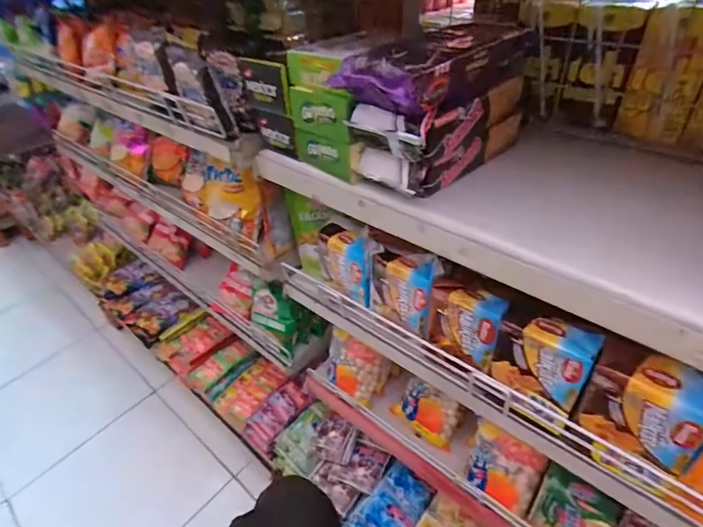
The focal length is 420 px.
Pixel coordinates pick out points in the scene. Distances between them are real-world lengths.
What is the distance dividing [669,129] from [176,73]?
1.855 feet

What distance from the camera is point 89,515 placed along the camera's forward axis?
1.13 meters

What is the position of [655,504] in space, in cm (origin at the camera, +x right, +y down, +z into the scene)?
(26.9, 21.4, 37.0)

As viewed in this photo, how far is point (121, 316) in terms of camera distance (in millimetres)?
1218

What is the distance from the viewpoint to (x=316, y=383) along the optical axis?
30.57 inches

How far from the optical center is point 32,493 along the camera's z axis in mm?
1028

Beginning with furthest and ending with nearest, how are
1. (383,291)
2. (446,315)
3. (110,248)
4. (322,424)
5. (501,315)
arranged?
(110,248)
(322,424)
(383,291)
(446,315)
(501,315)

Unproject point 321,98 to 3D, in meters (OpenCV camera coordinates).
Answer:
(-0.029, -0.156, 0.395)

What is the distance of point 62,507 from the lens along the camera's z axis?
1.08 metres

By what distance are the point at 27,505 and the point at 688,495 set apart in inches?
52.56

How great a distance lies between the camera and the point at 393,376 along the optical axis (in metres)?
0.78

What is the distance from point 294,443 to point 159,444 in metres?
0.58

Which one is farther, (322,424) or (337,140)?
(322,424)

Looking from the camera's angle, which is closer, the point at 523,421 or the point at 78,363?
the point at 523,421

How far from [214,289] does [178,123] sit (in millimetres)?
431

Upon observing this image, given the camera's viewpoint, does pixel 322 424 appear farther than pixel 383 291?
Yes

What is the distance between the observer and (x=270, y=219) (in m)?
0.63

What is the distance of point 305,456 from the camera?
0.86 m

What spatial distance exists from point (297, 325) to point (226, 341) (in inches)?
16.61

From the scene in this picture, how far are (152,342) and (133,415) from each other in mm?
225

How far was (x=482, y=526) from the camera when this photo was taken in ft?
2.36

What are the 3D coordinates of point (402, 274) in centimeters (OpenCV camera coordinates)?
(5.5, 1.2, 45.0)

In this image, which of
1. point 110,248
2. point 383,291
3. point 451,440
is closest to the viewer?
point 383,291
